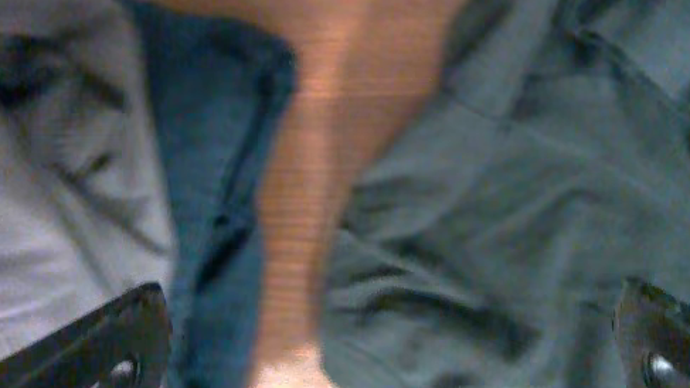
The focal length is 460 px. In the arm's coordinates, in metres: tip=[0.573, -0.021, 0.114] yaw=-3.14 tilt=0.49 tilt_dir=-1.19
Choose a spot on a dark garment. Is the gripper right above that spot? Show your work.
Dark garment: at (218, 64)
Going straight down, the gripper lands at: (443, 216)
Gap right in the picture ≈ -0.089 m
Gap up in the picture ≈ 0.065 m
Picture right, in the arm's axes = (cos(yaw), sin(yaw)) = (cos(-3.14), sin(-3.14)) = (-1.000, -0.002)
Picture up, in the arm's axes = (-sin(yaw), cos(yaw)) = (0.002, -1.000)
Move = gap right * picture right + gap up * picture up = -0.089 * (-1.000, -0.002) + 0.065 * (0.002, -1.000) = (0.089, -0.065) m
Target = tip + move = (0.573, -0.021) + (0.089, -0.065) = (0.662, -0.086) m
Length of the move = sqrt(0.089^2 + (-0.065)^2) = 0.110 m
Lined up (within 0.02 m)? 0.110 >= 0.02, so no
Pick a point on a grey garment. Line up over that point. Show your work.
Grey garment: at (618, 150)
Going straight down, the gripper lands at: (443, 216)
Gap right in the picture ≈ 0.074 m
Gap up in the picture ≈ 0.031 m
Picture right, in the arm's axes = (cos(yaw), sin(yaw)) = (cos(-3.14), sin(-3.14)) = (-1.000, -0.002)
Picture up, in the arm's axes = (-sin(yaw), cos(yaw)) = (0.002, -1.000)
Move = gap right * picture right + gap up * picture up = 0.074 * (-1.000, -0.002) + 0.031 * (0.002, -1.000) = (-0.074, -0.031) m
Target = tip + move = (0.573, -0.021) + (-0.074, -0.031) = (0.499, -0.052) m
Length of the move = sqrt((-0.074)^2 + (-0.031)^2) = 0.080 m
Lined up before moving (within 0.02 m)? 0.080 >= 0.02, so no
